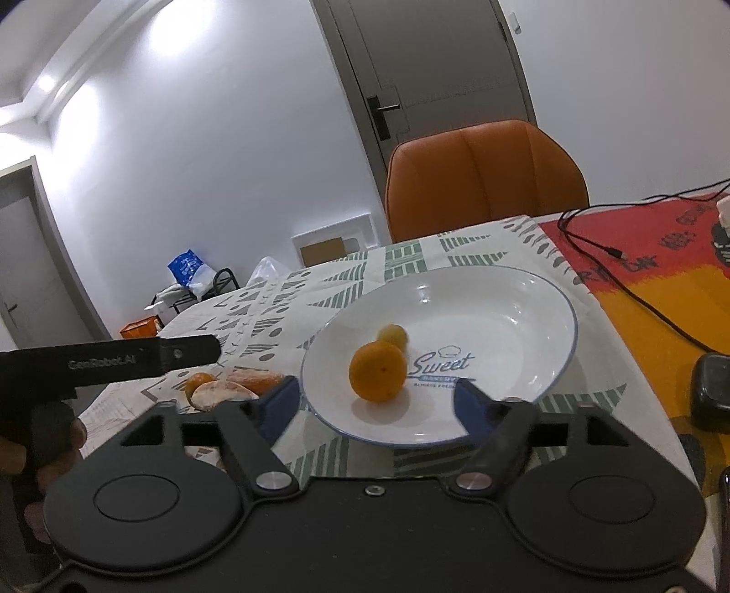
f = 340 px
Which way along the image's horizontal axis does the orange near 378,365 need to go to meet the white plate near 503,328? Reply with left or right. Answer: right
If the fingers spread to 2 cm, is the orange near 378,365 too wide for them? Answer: yes
